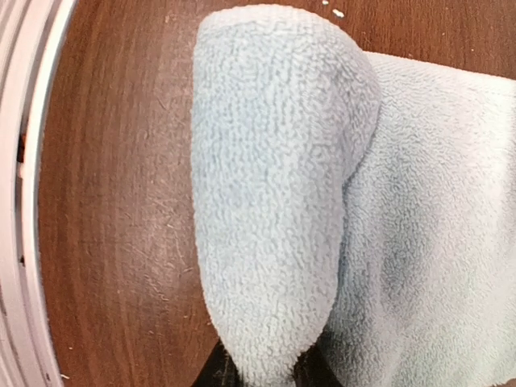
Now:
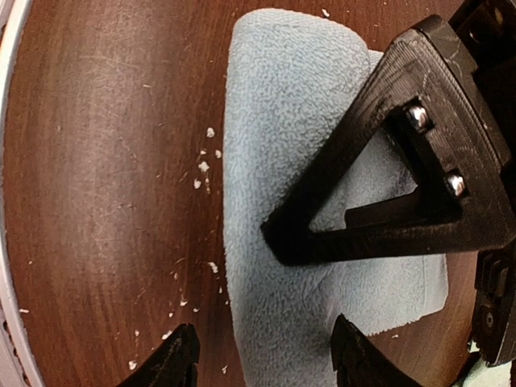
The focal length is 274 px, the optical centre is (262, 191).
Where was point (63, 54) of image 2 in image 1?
[83, 172]
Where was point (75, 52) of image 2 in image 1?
[94, 171]
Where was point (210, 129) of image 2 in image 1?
hidden
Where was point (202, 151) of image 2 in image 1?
hidden
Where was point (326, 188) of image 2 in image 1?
moved
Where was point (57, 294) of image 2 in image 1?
[94, 376]
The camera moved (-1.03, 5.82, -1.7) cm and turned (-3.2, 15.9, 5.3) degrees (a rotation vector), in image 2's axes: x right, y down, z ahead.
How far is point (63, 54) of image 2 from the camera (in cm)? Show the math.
In image 1: (83, 172)
Lens distortion: too large to triangulate
Estimated depth: about 9.2 cm
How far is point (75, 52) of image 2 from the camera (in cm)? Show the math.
In image 1: (94, 171)
Lens distortion: too large to triangulate
Estimated depth: about 9.3 cm
